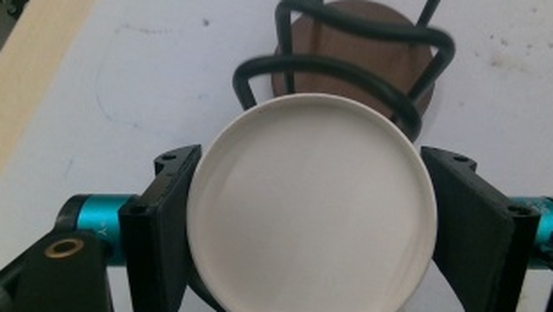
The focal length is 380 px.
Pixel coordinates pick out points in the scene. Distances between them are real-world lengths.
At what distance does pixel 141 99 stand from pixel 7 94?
0.127 metres

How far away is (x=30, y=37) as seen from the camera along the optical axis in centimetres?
32.0

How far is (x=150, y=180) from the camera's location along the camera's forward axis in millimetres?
261

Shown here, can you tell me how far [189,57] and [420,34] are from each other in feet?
0.636

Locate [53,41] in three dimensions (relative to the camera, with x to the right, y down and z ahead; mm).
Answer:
(-183, -94, 315)

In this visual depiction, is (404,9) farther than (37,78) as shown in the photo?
No

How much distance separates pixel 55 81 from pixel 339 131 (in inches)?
10.91

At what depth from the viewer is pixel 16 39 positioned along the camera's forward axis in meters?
0.323

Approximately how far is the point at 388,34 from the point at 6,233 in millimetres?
278

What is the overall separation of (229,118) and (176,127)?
38 millimetres

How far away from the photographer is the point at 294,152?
79 mm

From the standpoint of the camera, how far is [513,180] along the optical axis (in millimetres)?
239

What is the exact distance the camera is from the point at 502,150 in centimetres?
24.4

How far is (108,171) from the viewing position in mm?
265

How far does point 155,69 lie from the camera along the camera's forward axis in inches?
11.01

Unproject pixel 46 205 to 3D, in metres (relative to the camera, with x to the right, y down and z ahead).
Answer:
(-0.160, 0.034, 0.263)

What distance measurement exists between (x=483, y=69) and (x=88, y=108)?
0.277 meters

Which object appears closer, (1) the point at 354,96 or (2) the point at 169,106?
(1) the point at 354,96

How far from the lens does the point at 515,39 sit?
0.261 meters

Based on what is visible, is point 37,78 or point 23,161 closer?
point 23,161

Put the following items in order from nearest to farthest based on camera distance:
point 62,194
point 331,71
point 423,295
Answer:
point 331,71
point 423,295
point 62,194

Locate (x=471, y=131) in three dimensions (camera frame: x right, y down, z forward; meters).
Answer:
(0.127, -0.016, 0.249)

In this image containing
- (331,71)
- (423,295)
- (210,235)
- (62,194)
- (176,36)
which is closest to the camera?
(210,235)
